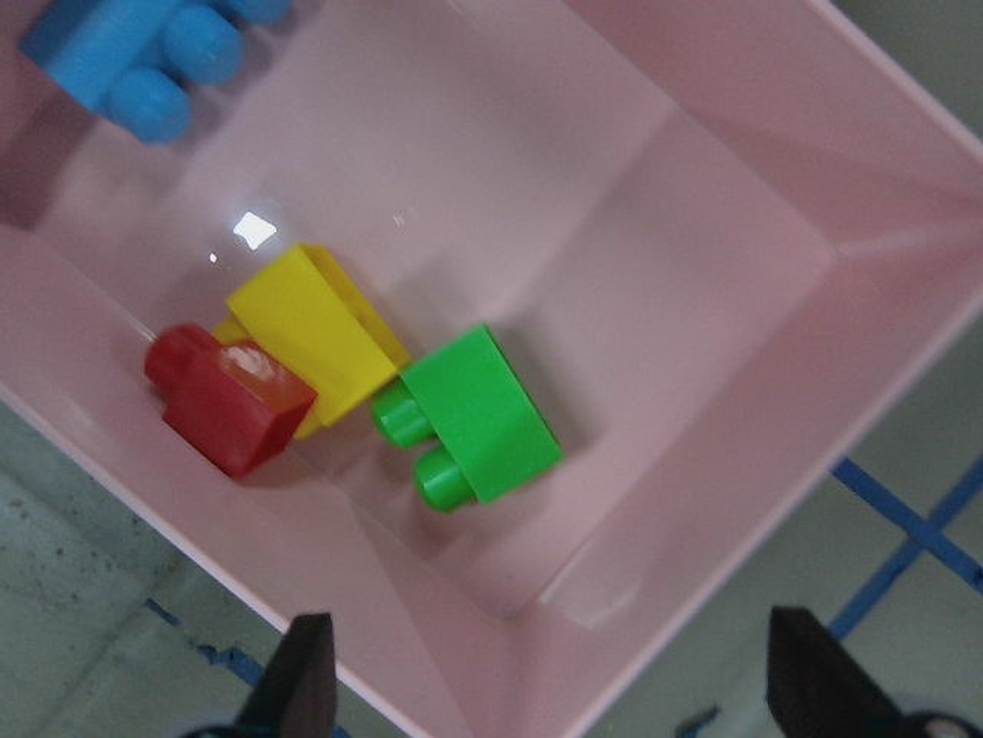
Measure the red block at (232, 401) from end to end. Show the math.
Physical size ≈ 6.2 cm
Edge pixels: (155, 340), (286, 444)
Size in pixels = √((286 - 155)² + (444 - 340)²) = 167 px
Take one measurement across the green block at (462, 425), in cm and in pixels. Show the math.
Physical size ≈ 6.1 cm
Edge pixels: (422, 360), (503, 492)
Size in pixels = √((503 - 422)² + (492 - 360)²) = 155 px
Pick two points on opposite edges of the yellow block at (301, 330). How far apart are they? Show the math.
Physical size ≈ 6.3 cm
Edge pixels: (256, 274), (358, 401)
Size in pixels = √((358 - 256)² + (401 - 274)²) = 163 px
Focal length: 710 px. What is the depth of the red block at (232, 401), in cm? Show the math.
Depth = focal length × physical size / size in pixels = 710 × 6.2 / 167 = 26.4 cm
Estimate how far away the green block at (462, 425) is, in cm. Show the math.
Depth = focal length × physical size / size in pixels = 710 × 6.1 / 155 = 27.9 cm
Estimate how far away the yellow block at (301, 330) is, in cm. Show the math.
Depth = focal length × physical size / size in pixels = 710 × 6.3 / 163 = 27.4 cm
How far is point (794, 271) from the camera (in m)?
0.304
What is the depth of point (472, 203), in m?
0.306
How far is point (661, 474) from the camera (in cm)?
29.9
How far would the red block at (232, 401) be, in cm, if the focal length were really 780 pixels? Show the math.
Depth = focal length × physical size / size in pixels = 780 × 6.2 / 167 = 29.0 cm
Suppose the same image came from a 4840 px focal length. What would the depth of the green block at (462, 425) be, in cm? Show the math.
Depth = focal length × physical size / size in pixels = 4840 × 6.1 / 155 = 190.5 cm
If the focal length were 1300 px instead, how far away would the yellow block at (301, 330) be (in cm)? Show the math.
Depth = focal length × physical size / size in pixels = 1300 × 6.3 / 163 = 50.2 cm
